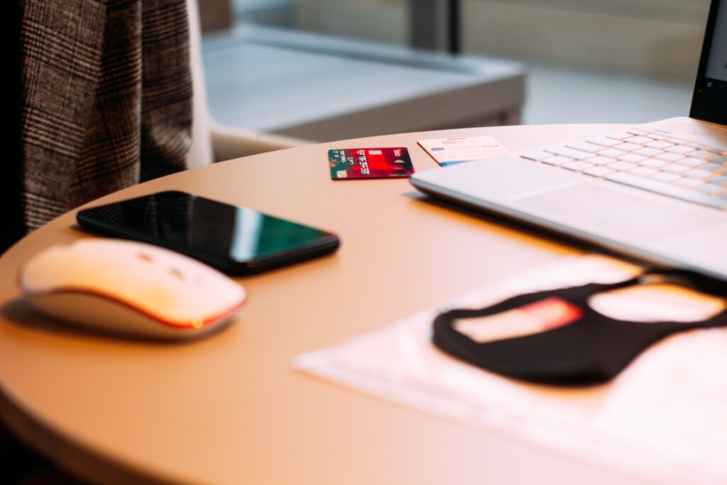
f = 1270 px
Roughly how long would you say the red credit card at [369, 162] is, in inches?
3.3 in.

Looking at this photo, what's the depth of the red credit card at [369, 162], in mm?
1291 mm.

